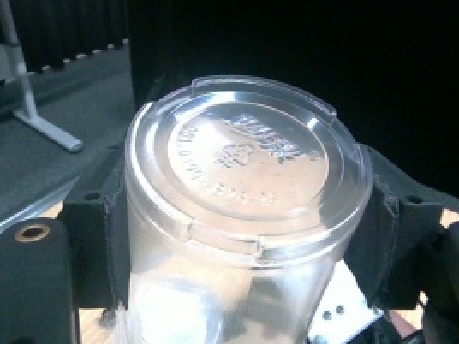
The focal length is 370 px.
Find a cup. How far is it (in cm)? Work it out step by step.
Location: (249, 170)
Edge pixels: (129, 214), (354, 226)
Apparent size = √((354 - 129)² + (226 - 214)²) = 225 px
True size ≈ 4.7 cm
Distance from the camera = focal length · true size / apparent size = 370 · 4.7 / 225 = 7.7 cm
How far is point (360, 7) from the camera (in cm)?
95.4
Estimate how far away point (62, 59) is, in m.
2.297
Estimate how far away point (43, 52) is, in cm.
218.1
